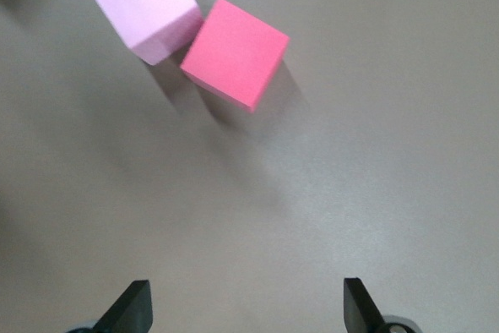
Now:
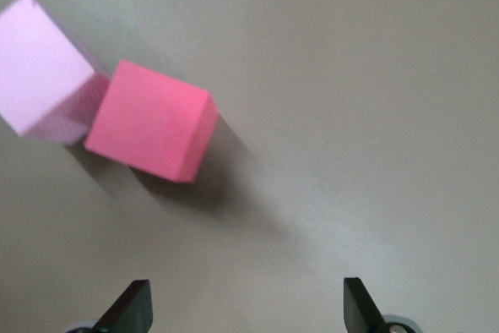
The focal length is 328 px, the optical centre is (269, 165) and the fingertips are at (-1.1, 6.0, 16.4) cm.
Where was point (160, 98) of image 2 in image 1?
[248, 36]
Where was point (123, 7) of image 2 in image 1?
out of view
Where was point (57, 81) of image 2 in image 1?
[165, 8]
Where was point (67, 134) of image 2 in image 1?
[156, 56]
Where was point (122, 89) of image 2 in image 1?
[217, 23]
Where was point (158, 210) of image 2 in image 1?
[219, 133]
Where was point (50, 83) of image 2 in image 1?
[158, 8]
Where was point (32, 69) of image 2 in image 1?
out of view
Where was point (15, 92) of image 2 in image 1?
[129, 12]
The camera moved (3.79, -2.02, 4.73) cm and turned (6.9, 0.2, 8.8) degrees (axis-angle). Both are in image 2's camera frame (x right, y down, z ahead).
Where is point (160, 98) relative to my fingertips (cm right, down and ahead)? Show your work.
In image 1: (248, 36)
Lens distortion: small
Without the rotation = (248, 36) rotated by (-6.9, -0.2, -8.8) degrees = (232, 84)
Parallax in x = 232 - 160 = 72 px
Pixels from centre = 232 - 269 = -37 px
Depth = (focal length * move right - pixels from centre * move ahead) / parallax = (328 * 3.79 - (-37) * 4.73) / 72 = (1243.12 - (-175.01)) / 72 = 1418.13 / 72 = 19.7 cm
Right of the camera = (x - centre x) * depth / focal length = (160 - 269) * 19.7 / 328 = -6.5 cm
Down from the camera = (y - centre y) * depth / focal length = (98 - 165) * 19.7 / 328 = -4.0 cm
Offset = (right, down, depth) - fingertips = (-6.5, -4.0, 19.7) - (-1.1, 6.0, 16.4) = (-5.4, -10.0, 3.3) cm
Would the fingertips close on that exact spot? no
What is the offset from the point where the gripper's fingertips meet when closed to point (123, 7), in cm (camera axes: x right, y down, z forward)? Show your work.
In image 1: out of view, so can't triangulate
Estimated depth ≈ 25.9 cm
Right of the camera ≈ -11.7 cm
Down from the camera ≈ -12.6 cm
Offset = (right, down, depth) - fingertips = (-11.7, -12.6, 25.9) - (-1.1, 6.0, 16.4) = (-10.6, -18.6, 9.5) cm
Would the fingertips close on that exact spot? no
